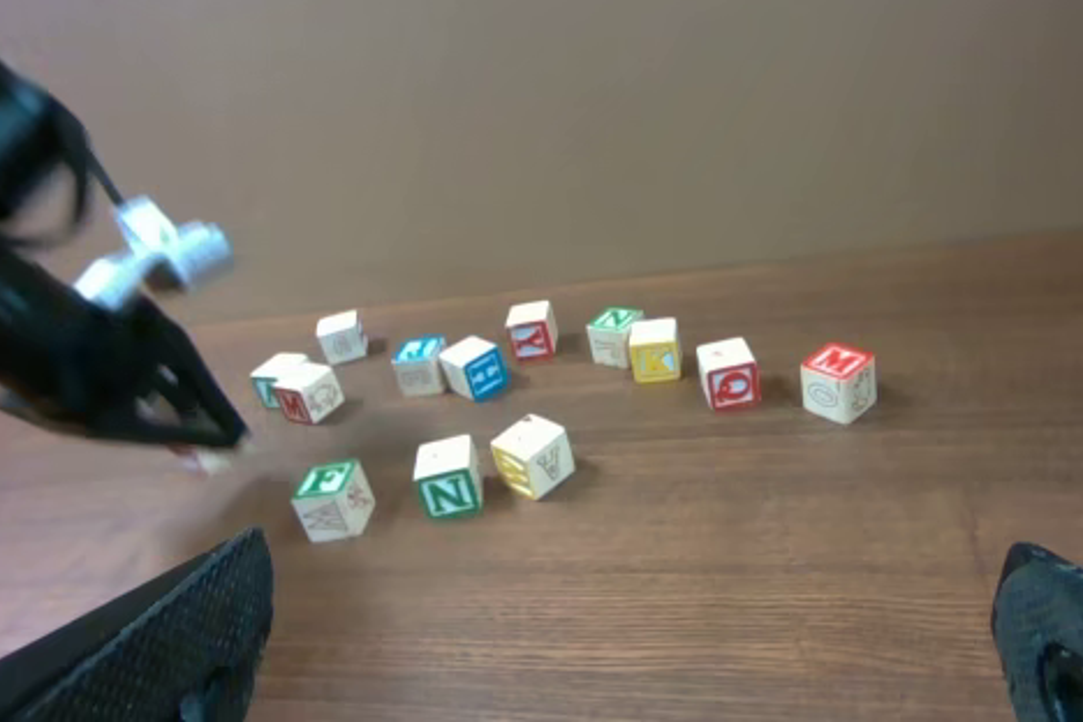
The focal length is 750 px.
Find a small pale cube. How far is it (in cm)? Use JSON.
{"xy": [447, 470], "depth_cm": 38.5}
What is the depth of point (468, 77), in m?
0.577
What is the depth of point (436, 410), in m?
0.497
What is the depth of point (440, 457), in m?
0.396
